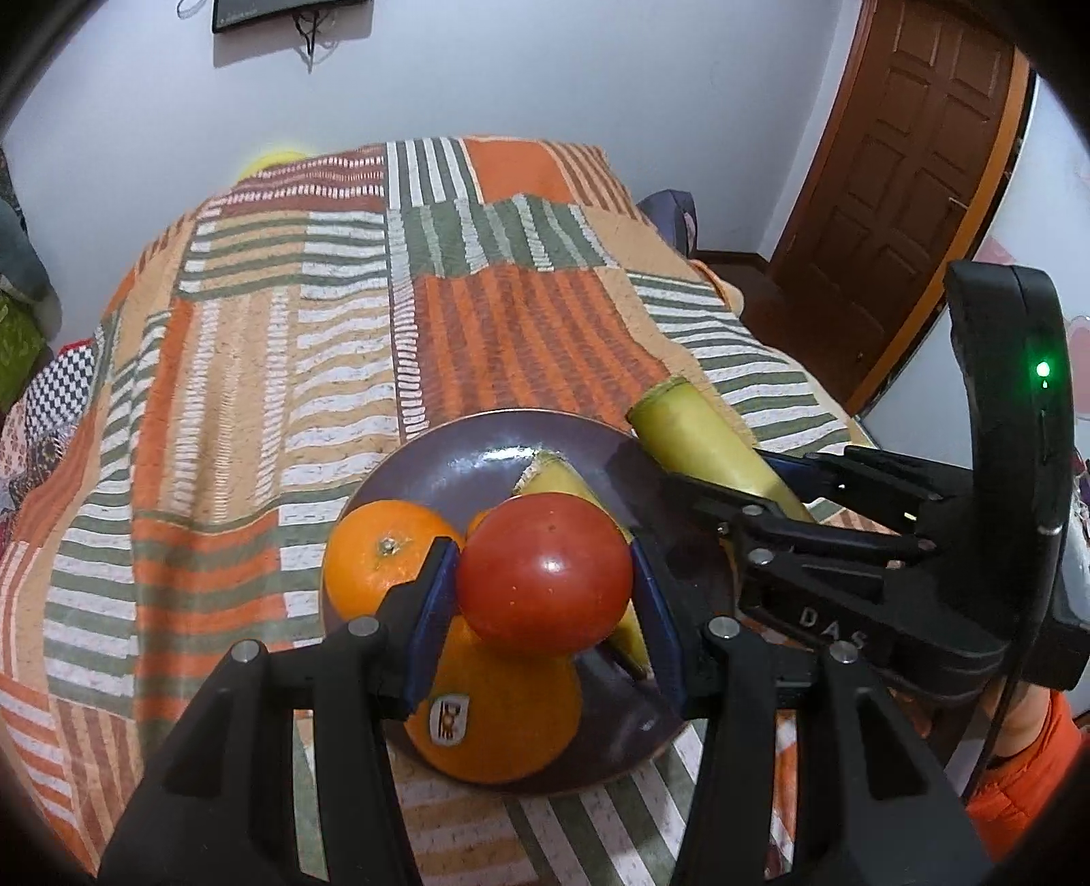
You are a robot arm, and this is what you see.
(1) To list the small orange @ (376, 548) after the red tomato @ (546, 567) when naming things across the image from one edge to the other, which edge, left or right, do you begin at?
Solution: Right.
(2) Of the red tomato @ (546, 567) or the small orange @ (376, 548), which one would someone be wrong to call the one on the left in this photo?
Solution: The red tomato.
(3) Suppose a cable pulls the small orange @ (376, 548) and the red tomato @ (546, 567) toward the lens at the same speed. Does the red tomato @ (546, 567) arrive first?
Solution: Yes.
